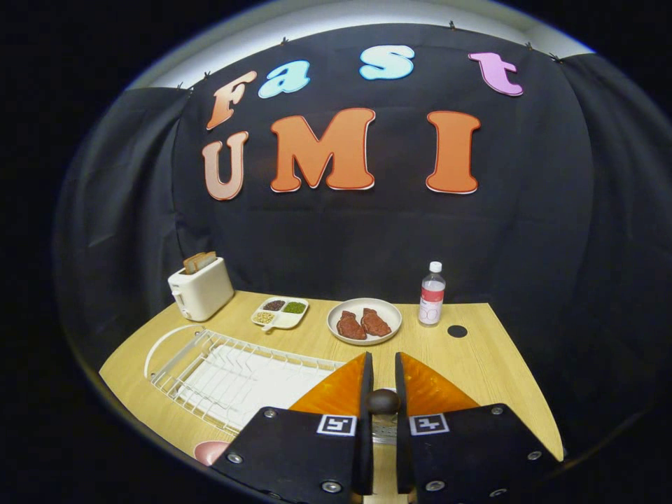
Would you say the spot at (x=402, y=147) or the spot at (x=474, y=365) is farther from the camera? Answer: spot at (x=402, y=147)
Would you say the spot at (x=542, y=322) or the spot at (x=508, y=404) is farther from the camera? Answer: spot at (x=542, y=322)
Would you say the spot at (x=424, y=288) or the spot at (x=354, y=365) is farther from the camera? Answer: spot at (x=424, y=288)
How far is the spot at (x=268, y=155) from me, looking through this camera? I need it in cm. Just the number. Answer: 67.7
